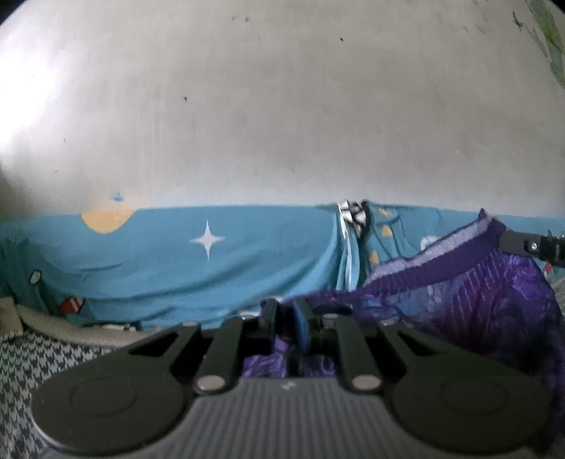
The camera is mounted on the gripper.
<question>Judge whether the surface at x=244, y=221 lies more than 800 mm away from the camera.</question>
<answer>No.</answer>
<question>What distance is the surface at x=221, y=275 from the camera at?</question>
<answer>347 mm.</answer>
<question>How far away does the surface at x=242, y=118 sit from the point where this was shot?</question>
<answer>379 mm.</answer>
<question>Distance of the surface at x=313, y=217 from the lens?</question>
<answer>370 mm.</answer>
